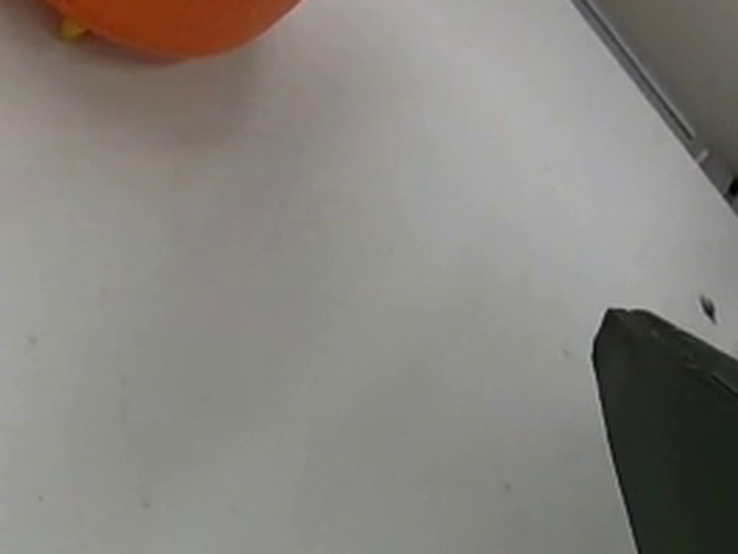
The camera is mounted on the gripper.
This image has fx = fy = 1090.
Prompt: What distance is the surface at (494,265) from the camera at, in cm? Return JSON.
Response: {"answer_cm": 51.3}

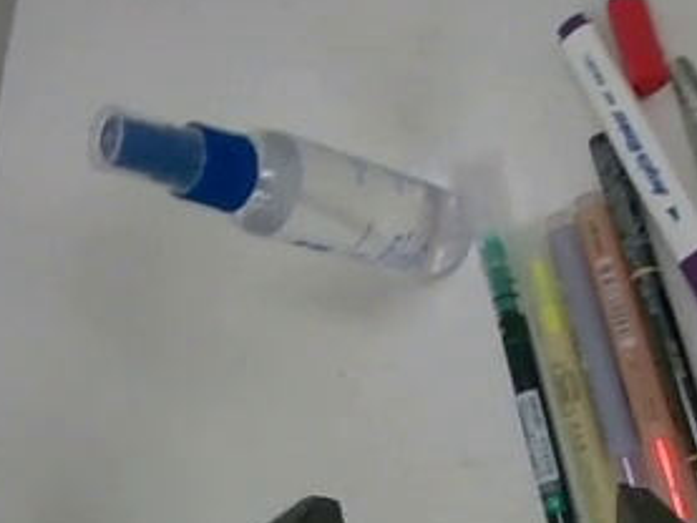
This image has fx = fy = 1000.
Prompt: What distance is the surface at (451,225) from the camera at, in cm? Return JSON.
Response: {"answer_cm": 34.8}

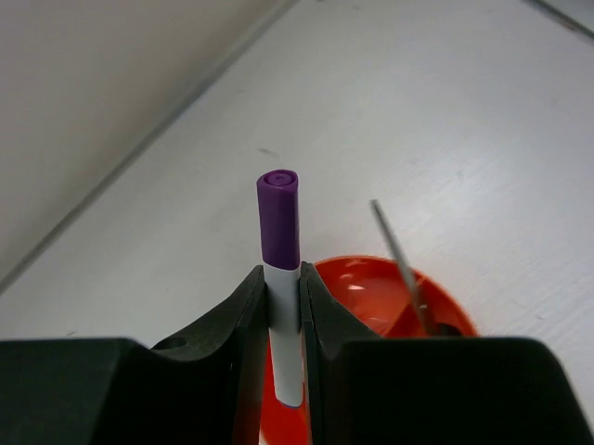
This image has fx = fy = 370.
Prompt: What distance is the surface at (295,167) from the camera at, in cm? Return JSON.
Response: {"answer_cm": 37.0}

